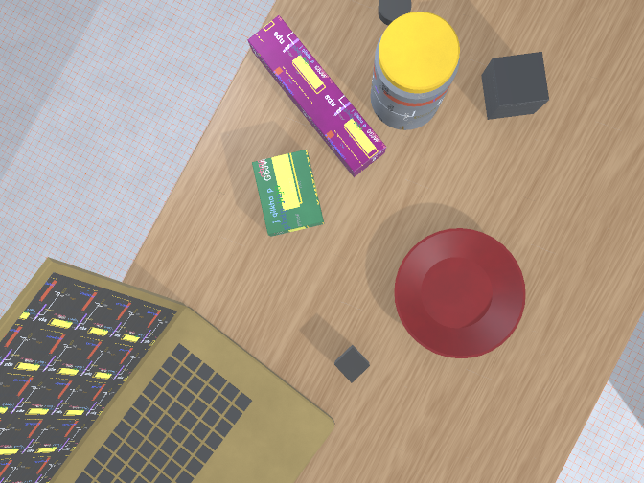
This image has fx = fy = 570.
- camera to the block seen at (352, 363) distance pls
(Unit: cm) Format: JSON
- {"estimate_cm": 65.6}
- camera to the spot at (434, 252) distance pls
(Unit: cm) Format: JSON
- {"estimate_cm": 67.8}
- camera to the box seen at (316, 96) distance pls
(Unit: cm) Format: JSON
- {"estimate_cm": 66.9}
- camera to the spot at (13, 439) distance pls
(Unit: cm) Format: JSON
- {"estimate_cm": 58.7}
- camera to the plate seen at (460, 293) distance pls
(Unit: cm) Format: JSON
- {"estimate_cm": 68.0}
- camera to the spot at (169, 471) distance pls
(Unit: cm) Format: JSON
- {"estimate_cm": 67.4}
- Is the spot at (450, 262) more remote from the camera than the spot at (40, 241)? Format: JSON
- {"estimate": false}
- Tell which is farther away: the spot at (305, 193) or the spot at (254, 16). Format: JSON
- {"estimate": "spot at (254, 16)"}
